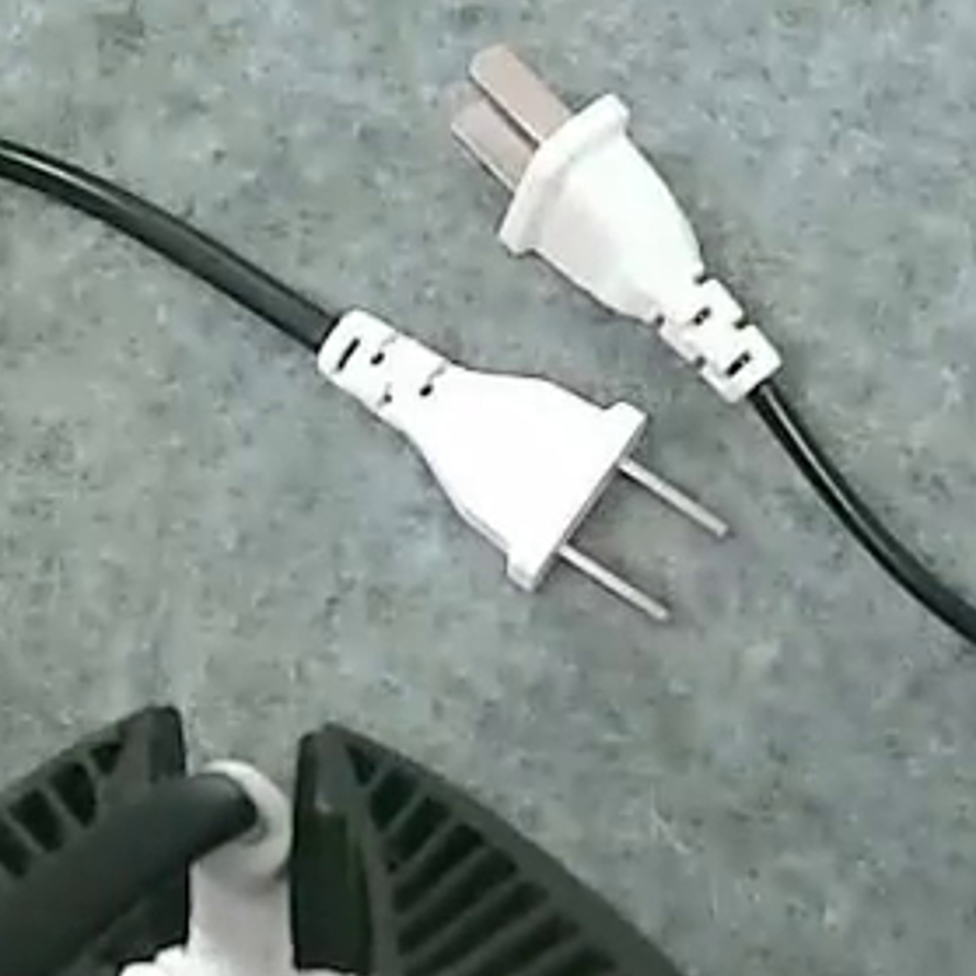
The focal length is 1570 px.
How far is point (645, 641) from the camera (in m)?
0.20
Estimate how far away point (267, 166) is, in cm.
21.6
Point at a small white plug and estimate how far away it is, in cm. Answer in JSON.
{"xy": [596, 208], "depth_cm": 19.1}
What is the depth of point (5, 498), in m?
0.20
